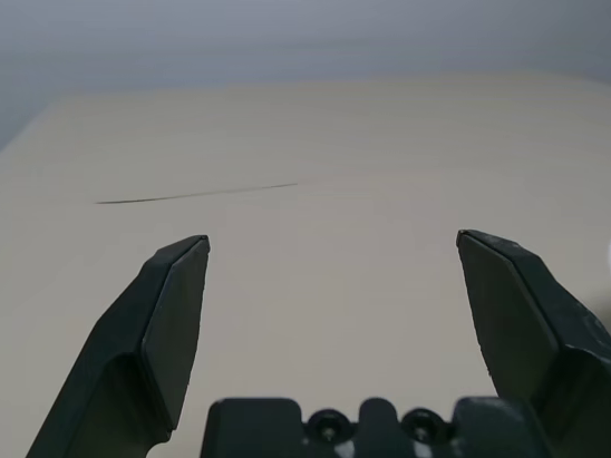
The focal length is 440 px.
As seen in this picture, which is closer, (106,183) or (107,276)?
(107,276)

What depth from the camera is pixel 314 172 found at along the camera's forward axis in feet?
1.76

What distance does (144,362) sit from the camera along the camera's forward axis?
7.8 centimetres

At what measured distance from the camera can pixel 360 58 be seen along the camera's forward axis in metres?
0.93

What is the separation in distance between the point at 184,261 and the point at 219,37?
2.870ft

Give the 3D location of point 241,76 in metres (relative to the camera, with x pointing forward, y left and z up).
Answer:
(0.917, 0.134, 0.322)

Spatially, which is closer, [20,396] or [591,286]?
[20,396]

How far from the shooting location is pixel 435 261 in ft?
1.19

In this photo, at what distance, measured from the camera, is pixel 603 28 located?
38.34 inches

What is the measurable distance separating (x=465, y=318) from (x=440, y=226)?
0.14 m

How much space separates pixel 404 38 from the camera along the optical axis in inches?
36.19

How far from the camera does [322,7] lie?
2.842ft

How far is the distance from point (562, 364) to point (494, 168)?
514 mm

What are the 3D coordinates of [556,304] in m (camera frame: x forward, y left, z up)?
(0.082, -0.047, -0.014)

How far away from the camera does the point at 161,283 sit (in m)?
0.09

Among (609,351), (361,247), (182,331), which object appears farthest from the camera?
(361,247)

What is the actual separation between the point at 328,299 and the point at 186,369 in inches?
8.68

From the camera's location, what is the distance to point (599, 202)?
463 mm

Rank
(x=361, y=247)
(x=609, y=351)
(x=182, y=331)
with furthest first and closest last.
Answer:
(x=361, y=247)
(x=182, y=331)
(x=609, y=351)

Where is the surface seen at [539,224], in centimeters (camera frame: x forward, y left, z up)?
(41.9, -22.4, 0.4)

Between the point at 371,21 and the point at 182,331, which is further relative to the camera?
the point at 371,21

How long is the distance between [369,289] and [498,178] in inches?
11.01

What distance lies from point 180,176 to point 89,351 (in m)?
0.47
